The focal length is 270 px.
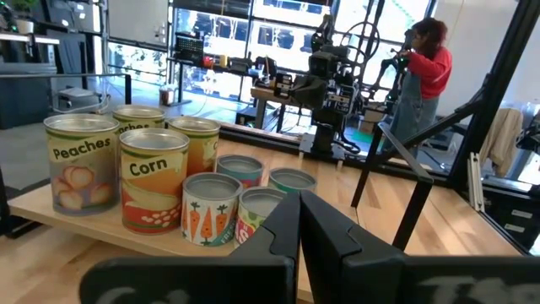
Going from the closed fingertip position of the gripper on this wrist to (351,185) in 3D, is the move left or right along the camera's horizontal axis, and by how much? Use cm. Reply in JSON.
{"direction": "right", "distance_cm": 17.3}

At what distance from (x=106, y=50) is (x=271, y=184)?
451.2cm

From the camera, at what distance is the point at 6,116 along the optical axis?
2538 millimetres

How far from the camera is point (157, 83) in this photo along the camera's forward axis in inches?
159.03

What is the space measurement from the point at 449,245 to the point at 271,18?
3.824 m

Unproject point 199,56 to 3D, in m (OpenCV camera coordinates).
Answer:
(-0.982, -1.323, 3.661)

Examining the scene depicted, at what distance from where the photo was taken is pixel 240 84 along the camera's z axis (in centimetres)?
388.9

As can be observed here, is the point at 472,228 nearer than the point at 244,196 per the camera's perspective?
No

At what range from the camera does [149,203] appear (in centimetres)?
28.3

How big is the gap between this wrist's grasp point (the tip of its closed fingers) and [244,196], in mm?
199

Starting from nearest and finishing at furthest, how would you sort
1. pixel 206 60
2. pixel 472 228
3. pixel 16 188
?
pixel 472 228
pixel 16 188
pixel 206 60

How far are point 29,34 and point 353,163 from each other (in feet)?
12.043

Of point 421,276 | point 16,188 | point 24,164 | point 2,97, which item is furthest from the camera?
point 2,97

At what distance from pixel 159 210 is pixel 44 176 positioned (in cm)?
226.9

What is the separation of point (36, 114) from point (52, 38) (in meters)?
0.915

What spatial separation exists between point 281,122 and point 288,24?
1.693 meters

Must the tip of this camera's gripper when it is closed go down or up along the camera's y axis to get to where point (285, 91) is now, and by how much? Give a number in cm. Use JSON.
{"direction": "up", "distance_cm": 16.2}

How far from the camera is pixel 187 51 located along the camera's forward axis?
365.2 centimetres

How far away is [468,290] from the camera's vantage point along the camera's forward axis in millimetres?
36

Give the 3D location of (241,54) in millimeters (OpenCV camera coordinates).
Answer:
(-436, -1415, 3853)

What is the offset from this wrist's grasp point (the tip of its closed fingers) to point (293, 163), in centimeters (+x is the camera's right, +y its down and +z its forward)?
(4.3, 0.3, 59.4)

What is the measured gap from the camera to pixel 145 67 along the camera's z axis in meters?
4.028

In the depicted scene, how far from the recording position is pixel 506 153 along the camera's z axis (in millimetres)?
2701

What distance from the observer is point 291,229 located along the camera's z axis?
0.072m

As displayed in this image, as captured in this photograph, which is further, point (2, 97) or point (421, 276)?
point (2, 97)

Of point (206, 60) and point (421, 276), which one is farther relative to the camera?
point (206, 60)

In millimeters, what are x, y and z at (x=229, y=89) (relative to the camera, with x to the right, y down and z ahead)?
(-616, -946, 3943)
